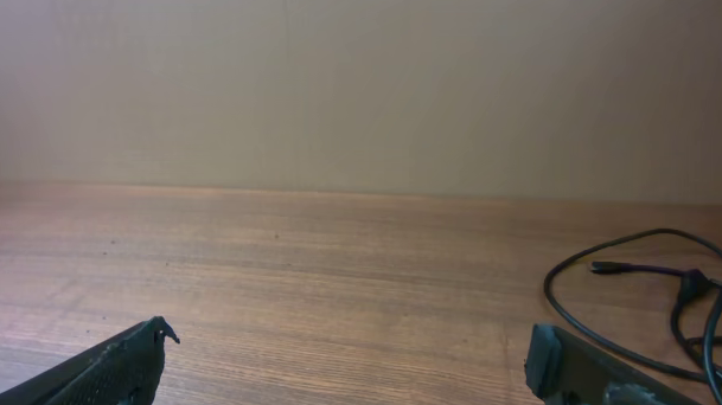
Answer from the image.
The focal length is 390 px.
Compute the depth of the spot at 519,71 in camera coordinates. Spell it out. Fifty-four centimetres
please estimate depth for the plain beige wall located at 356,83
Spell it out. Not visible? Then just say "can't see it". Fifty-eight centimetres
